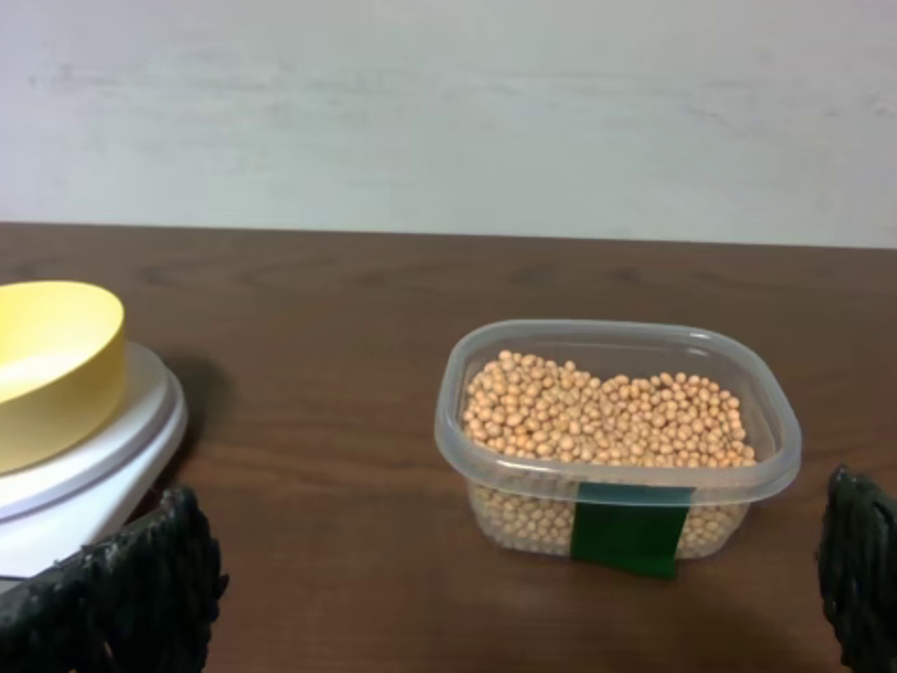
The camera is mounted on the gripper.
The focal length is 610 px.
Which side of the frame should the arm head for if it wants to avoid the pale yellow bowl seen at (14, 344): left or right?
1. left
2. right
Answer: 2
Which sideways direction, left or right, would bring the gripper nearer to the green label seen at (625, 534) as the camera sees it?
1. right
2. left
Answer: 1
Pushing the pale yellow bowl seen at (14, 344) leftward: does that bring it nearer the image centre?
1. yes
2. no
Answer: 2
